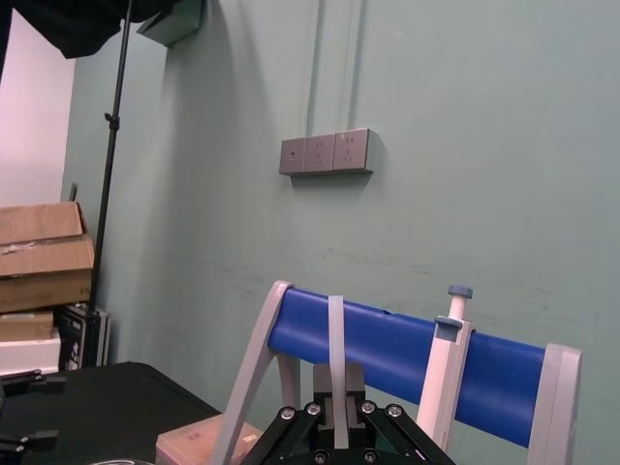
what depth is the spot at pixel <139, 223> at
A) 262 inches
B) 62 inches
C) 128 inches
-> B)
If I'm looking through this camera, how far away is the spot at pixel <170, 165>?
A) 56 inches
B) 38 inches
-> A)
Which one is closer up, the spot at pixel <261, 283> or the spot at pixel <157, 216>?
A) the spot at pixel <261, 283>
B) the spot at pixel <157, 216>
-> A)
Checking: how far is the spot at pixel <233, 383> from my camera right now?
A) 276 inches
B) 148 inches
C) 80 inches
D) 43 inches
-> D)
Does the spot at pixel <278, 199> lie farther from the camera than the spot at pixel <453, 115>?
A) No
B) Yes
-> B)
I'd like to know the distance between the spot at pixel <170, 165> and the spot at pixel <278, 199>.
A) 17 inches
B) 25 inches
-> B)
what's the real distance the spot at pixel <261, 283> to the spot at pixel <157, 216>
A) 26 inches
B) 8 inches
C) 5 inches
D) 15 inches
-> A)
